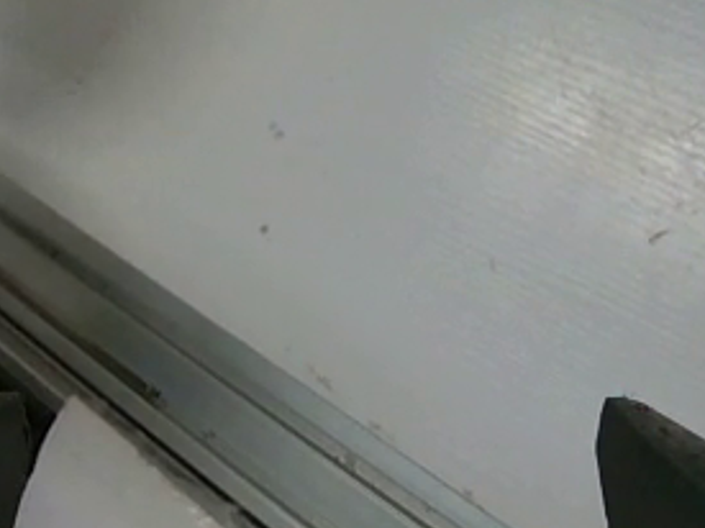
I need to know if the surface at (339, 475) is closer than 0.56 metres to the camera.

yes

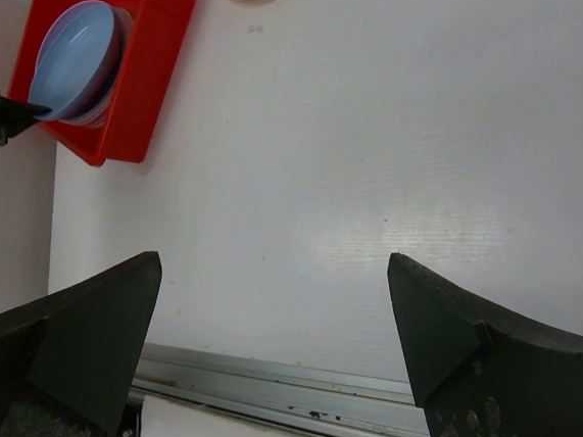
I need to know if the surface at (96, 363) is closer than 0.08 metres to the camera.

no

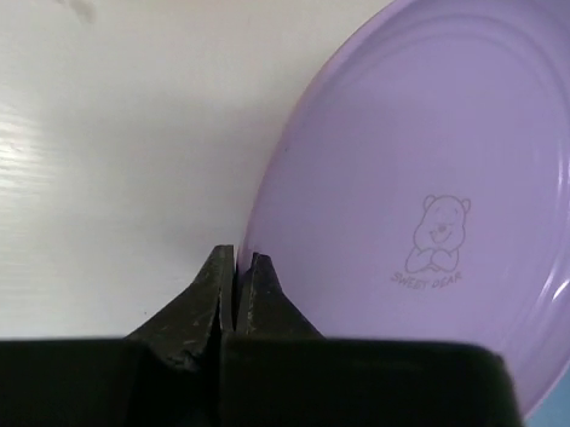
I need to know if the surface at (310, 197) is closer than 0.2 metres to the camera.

yes

